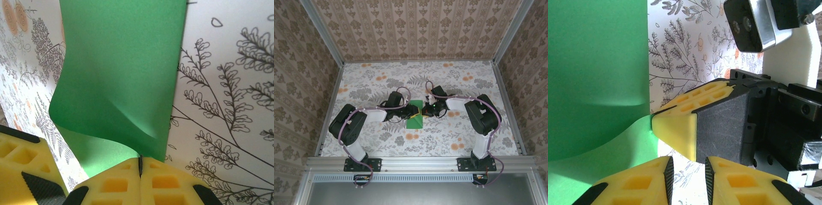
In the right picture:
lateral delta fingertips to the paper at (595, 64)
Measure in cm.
5.4 centimeters left
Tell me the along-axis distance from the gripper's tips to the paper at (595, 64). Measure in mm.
26 millimeters
